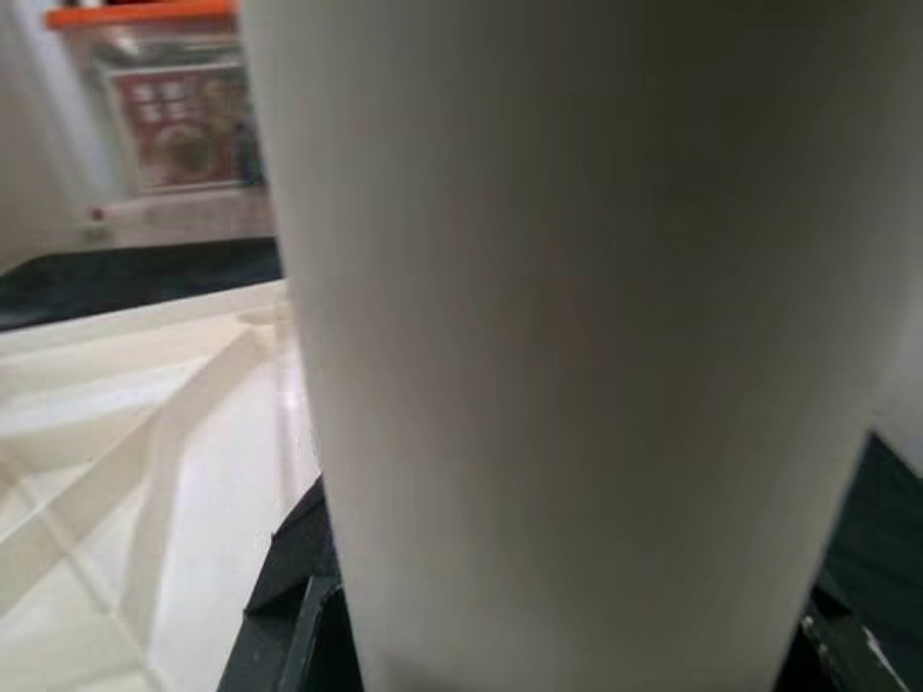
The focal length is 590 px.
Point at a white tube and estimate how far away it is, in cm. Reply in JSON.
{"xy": [576, 346], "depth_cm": 4.4}
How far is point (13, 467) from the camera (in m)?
0.35
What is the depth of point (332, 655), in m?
0.06
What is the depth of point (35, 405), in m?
0.41
